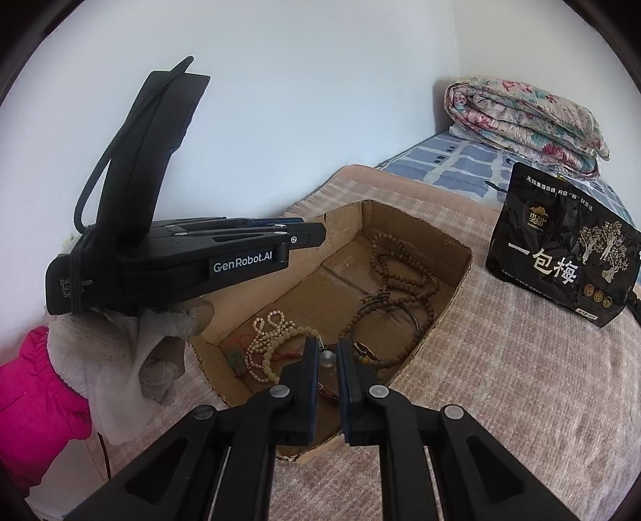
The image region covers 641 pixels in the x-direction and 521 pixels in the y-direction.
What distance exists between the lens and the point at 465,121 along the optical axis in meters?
0.695

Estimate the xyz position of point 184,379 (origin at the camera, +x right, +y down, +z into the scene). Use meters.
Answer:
(-0.155, 0.113, 0.229)

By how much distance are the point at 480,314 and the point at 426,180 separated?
0.384 meters

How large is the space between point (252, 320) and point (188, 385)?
0.107 metres

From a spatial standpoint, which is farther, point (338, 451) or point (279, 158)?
point (279, 158)

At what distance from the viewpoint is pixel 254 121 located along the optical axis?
0.311 m

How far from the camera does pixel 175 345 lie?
119 millimetres

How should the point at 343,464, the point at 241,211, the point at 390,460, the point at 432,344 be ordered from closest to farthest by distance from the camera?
the point at 390,460, the point at 343,464, the point at 432,344, the point at 241,211

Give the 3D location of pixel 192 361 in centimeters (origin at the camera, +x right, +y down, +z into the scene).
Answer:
(-15.0, 9.5, 24.6)

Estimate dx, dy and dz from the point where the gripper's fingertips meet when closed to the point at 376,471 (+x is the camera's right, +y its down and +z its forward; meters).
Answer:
(0.042, 0.118, 0.021)

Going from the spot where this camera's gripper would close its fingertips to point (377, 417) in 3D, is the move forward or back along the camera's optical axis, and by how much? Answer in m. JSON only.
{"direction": "back", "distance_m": 0.062}

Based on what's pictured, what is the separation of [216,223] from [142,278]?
96 mm

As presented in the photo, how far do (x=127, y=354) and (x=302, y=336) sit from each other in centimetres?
17.2

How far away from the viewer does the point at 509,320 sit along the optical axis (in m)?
0.220

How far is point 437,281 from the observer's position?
0.872 ft

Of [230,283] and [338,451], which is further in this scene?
[338,451]

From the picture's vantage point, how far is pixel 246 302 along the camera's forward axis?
25.5cm

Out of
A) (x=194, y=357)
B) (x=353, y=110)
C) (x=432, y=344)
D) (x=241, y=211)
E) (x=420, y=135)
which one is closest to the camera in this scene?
(x=432, y=344)

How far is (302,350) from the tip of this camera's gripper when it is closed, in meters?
0.109

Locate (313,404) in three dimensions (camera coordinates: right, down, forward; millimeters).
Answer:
(-3, 41, 72)

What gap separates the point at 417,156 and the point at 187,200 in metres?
0.643

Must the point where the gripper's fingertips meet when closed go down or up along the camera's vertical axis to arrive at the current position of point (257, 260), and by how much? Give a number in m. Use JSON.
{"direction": "up", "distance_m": 0.045}

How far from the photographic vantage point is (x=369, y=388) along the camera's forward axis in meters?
0.077

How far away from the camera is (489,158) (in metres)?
0.608

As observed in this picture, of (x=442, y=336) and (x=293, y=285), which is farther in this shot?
(x=293, y=285)

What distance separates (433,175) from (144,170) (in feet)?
1.965

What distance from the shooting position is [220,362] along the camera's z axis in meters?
0.209
